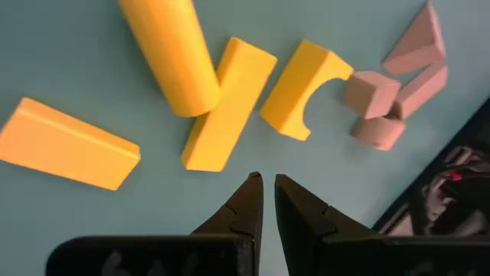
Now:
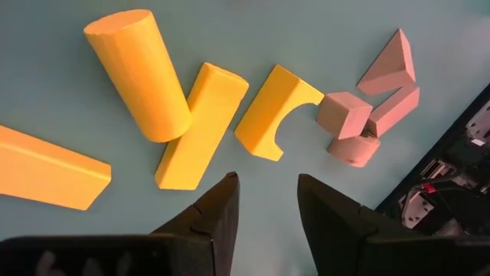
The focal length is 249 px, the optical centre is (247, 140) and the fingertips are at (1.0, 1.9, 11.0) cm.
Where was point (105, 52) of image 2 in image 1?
[138, 18]
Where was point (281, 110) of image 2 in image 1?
[309, 85]
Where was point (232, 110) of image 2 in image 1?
[259, 86]
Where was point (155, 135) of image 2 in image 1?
[183, 109]
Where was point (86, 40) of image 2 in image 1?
[119, 10]
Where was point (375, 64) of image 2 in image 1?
[402, 40]
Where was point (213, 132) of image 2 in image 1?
[241, 108]
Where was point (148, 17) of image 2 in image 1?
out of view
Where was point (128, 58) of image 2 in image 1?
[161, 24]
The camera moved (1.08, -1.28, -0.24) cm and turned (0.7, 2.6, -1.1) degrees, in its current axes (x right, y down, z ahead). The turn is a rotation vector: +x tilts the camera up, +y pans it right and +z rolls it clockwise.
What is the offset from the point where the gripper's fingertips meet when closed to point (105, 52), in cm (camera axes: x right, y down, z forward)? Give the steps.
Match in image 1: (138, 18)
Lens distortion: small
Without the rotation = (138, 18) rotated by (-0.7, -2.6, 1.1) degrees = (127, 17)
Shift in y = 17 − 52 = -35 px
Pixels from centre = 17 − 140 = -123 px
Depth = (focal length × move down − pixels from centre × move ahead) / shift = (249 × (-1.28) − (-123) × (-0.24)) / (-35) = (-318.72 − 29.52) / (-35) = -348.24 / (-35) = 9.9 cm
Right of the camera = (x − centre x) × depth / focal length = (105 − 247) × 9.9 / 249 = -5.6 cm
Down from the camera = (y − centre y) × depth / focal length = (52 − 140) × 9.9 / 249 = -3.5 cm
Offset = (right, down, depth) − fingertips = (-5.6, -3.5, 9.9) − (1.0, 1.9, 11.0) = (-6.6, -5.4, -1.1) cm
Between the fingers? no
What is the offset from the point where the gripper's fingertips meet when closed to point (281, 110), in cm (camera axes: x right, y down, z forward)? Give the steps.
Match in image 1: (309, 85)
Lens distortion: small
Without the rotation = (309, 85) rotated by (-0.7, -2.6, 1.1) degrees = (298, 90)
Shift in y = 90 − 110 = -20 px
Pixels from centre = 90 − 140 = -50 px
Depth = (focal length × move down − pixels from centre × move ahead) / shift = (249 × (-1.28) − (-50) × (-0.24)) / (-20) = (-318.72 − 12) / (-20) = -330.72 / (-20) = 16.5 cm
Right of the camera = (x − centre x) × depth / focal length = (281 − 247) × 16.5 / 249 = 2.3 cm
Down from the camera = (y − centre y) × depth / focal length = (110 − 140) × 16.5 / 249 = -2.0 cm
Offset = (right, down, depth) − fingertips = (2.3, -2.0, 16.5) − (1.0, 1.9, 11.0) = (1.3, -3.9, 5.5) cm
Between the fingers? no
